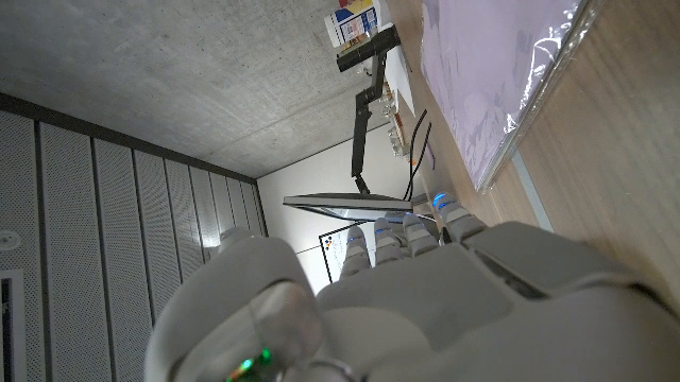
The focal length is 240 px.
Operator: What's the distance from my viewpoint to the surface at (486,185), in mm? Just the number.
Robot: 323
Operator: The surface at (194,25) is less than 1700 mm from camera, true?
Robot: yes
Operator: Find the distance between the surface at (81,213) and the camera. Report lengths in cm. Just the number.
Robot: 111.9
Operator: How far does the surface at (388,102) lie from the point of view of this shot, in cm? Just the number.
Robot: 128.9
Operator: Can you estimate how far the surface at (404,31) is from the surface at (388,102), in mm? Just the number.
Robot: 790
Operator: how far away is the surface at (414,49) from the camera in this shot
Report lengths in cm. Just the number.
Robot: 48.5
